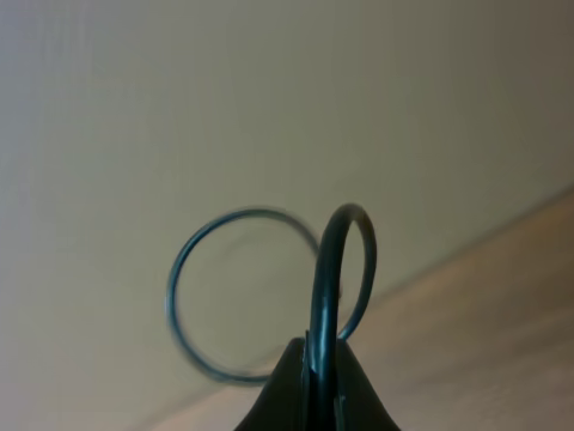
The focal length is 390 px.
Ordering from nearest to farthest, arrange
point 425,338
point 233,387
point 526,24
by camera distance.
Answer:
point 526,24 < point 425,338 < point 233,387

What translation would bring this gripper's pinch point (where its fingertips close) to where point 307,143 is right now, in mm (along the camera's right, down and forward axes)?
(10, -94, 224)

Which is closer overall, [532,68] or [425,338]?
[532,68]

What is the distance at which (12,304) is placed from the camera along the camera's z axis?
1.320 ft

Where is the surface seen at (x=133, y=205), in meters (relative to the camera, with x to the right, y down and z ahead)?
(-0.131, -0.009, 0.345)

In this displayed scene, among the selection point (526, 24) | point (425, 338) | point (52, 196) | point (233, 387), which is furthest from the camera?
point (233, 387)

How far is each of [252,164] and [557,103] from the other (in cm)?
26.8

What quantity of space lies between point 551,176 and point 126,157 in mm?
393

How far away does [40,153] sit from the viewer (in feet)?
1.064

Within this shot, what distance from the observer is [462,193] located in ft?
1.184

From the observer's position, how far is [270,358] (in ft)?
1.580

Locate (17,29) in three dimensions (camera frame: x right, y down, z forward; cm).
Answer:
(-18.2, -12.6, 27.6)

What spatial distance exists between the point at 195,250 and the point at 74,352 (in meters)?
0.197

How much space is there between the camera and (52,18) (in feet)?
0.896

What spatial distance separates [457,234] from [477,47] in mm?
184

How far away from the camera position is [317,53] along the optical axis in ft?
0.925

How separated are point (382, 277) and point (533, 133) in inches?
8.06

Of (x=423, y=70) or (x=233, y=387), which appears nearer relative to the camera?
(x=423, y=70)

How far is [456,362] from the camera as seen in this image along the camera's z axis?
0.342 m

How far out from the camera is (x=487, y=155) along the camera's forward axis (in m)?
0.338

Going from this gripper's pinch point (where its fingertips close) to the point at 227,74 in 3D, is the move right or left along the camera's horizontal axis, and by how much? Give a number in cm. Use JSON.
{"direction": "left", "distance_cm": 5.1}

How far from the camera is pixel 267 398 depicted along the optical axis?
0.212 ft

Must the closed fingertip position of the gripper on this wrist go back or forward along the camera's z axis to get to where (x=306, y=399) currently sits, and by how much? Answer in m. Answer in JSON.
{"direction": "back", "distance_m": 0.025}

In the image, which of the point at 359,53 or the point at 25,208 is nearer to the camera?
the point at 359,53

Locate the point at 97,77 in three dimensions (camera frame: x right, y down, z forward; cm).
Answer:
(-13.8, -10.1, 29.4)

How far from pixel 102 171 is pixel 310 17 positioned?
0.683ft

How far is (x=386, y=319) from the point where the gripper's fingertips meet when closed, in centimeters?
34.6
